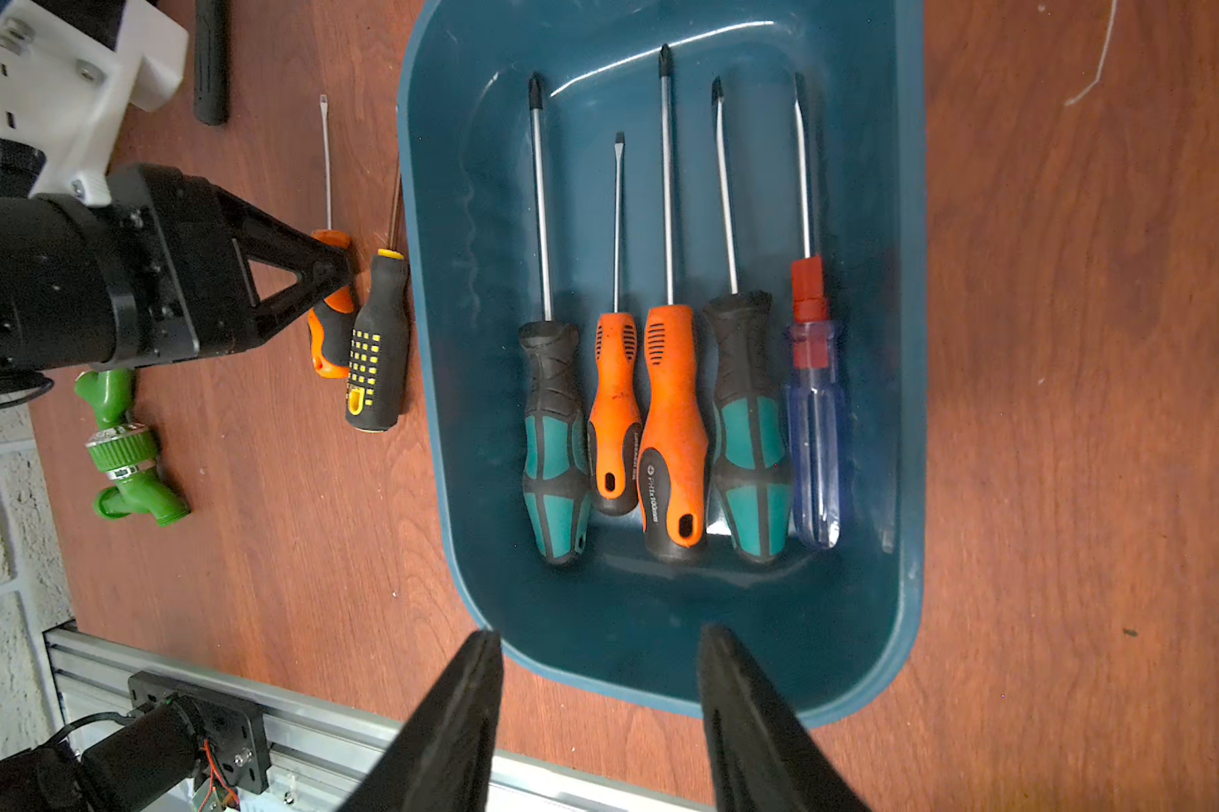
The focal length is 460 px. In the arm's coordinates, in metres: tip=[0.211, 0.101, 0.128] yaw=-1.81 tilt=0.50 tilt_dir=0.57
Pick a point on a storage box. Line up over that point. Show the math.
Storage box: pixel (911, 351)
Where the gripper would land: (698, 509)
Offset right in the image ~ 0.059 m
Offset up in the image ~ 0.061 m
Image right, in the arm's axes = (cos(yaw), sin(yaw)) = (cos(-1.81), sin(-1.81)) = (-0.237, -0.972)
Image up, in the arm's axes = (-sin(yaw), cos(yaw)) = (0.972, -0.237)
Move = offset right * image right + offset up * image up = 0.059 * (-0.237, -0.972) + 0.061 * (0.972, -0.237) = (0.045, -0.072) m
Target = tip + move = (0.211, 0.101) + (0.045, -0.072) = (0.256, 0.029) m
Distance to move = sqrt(0.045**2 + (-0.072)**2) = 0.085 m
Already lined up (within 0.02 m)? 0.085 >= 0.02, so no
